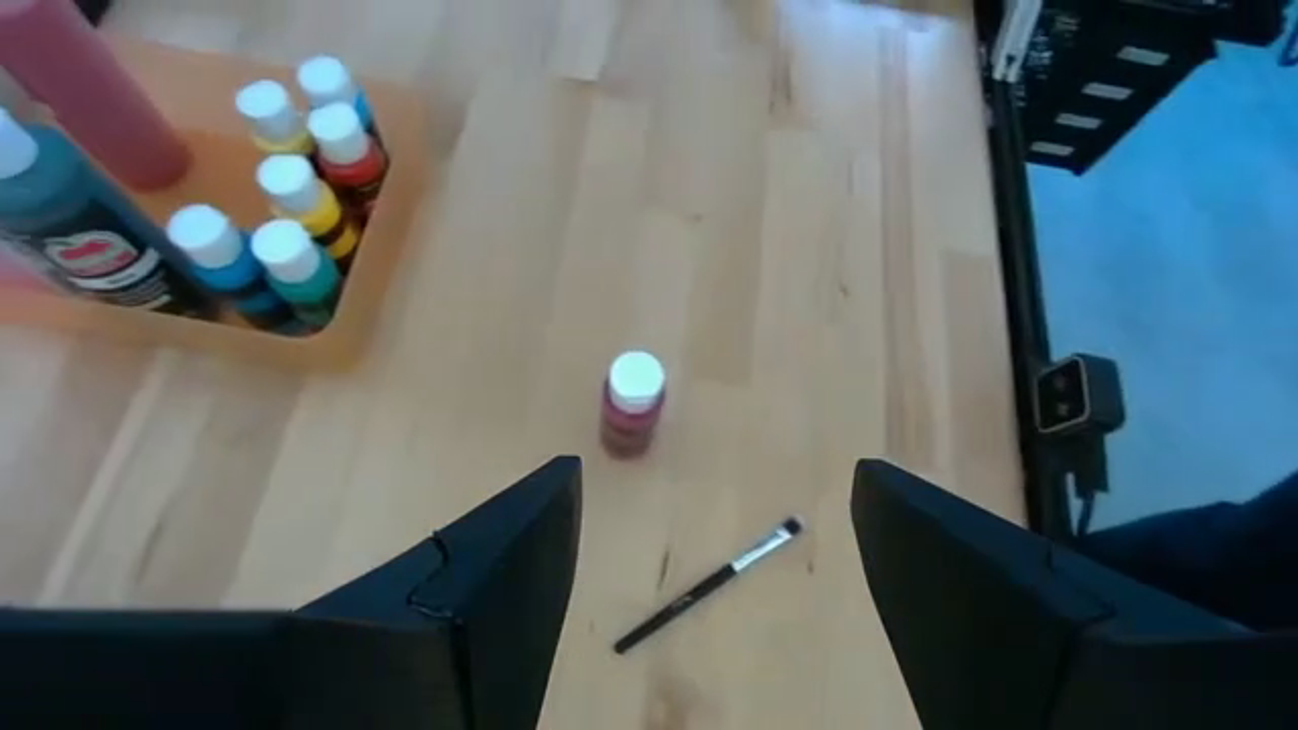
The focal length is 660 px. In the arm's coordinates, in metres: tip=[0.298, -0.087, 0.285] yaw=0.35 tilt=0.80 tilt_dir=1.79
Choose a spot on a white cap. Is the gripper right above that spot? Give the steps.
White cap: at (637, 376)
Spot straight below the gripper: (605, 627)
Error right in the picture ≈ 0.006 m
Error up in the picture ≈ 0.110 m
Picture right, in the arm's axes = (cos(yaw), sin(yaw)) = (cos(0.35), sin(0.35)) = (0.939, 0.343)
Picture up, in the arm's axes = (-sin(yaw), cos(yaw)) = (-0.343, 0.939)
Move = error right * picture right + error up * picture up = 0.006 * (0.939, 0.343) + 0.110 * (-0.343, 0.939) = (-0.032, 0.105) m
Target = tip + move = (0.298, -0.087) + (-0.032, 0.105) = (0.266, 0.018) m
Distance to move = sqrt((-0.032)^2 + 0.105^2) = 0.110 m
Lined up (within 0.02 m)? 0.110 >= 0.02, so no
